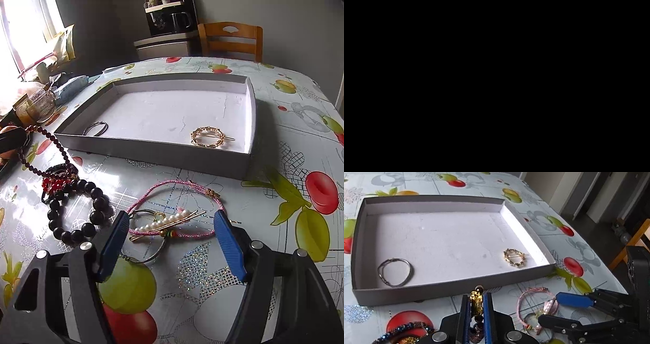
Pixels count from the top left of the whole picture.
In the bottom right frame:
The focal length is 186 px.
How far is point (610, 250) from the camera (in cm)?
230.9
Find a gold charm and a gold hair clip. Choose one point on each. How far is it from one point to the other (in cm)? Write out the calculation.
Gold charm: pixel (477, 299), depth ~ 12.4 cm
Gold hair clip: pixel (515, 257), depth ~ 31.6 cm
Offset across the image ~ 6.9 cm
Depth offset = 31.6 - 12.4 = 19.2 cm
Total distance = sqrt(offset across the image**2 + depth offset**2) = sqrt(6.9**2 + 19.2**2) = 20.4 cm
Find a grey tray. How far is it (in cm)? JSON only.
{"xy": [447, 289], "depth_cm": 21.9}
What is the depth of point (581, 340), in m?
0.152
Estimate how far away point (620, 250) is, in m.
2.474
